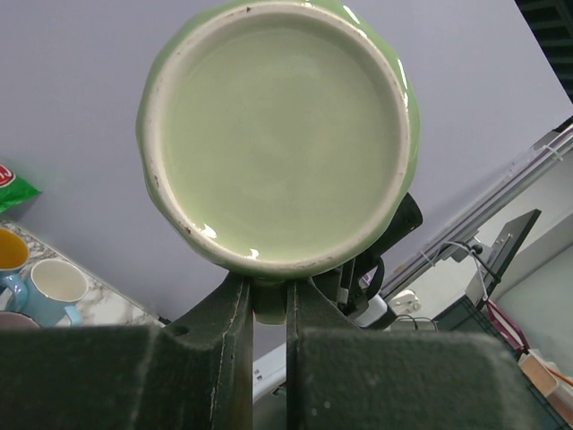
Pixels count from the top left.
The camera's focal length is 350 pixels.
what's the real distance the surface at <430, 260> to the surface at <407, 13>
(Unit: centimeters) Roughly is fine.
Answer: 50 centimeters
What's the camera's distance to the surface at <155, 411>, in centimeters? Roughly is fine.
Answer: 4 centimeters
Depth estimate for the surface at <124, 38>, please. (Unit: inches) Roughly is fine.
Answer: 24 inches
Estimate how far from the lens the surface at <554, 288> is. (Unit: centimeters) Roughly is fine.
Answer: 269 centimeters
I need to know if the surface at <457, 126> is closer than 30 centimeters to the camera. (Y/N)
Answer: N
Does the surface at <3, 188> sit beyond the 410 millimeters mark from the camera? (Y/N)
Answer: Y
